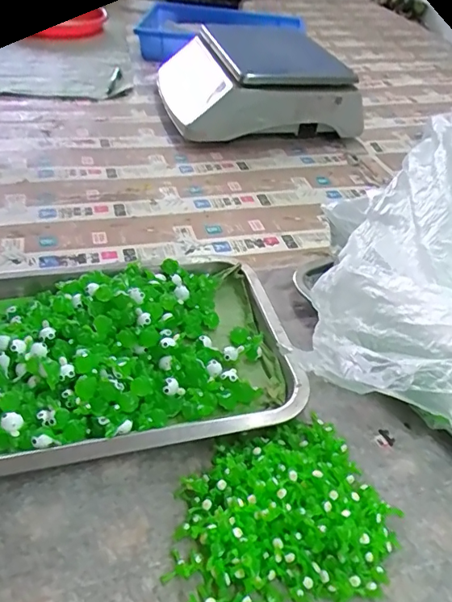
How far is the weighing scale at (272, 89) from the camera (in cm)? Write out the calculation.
Edges: (157, 81), (358, 81)
Actual size ≈ 35.3 cm
Size in pixels = 358 - 157 = 201 px
Focal length ≈ 480 px
Depth = focal length × actual size / size in pixels = 480 × 35.3 / 201 = 84.3 cm
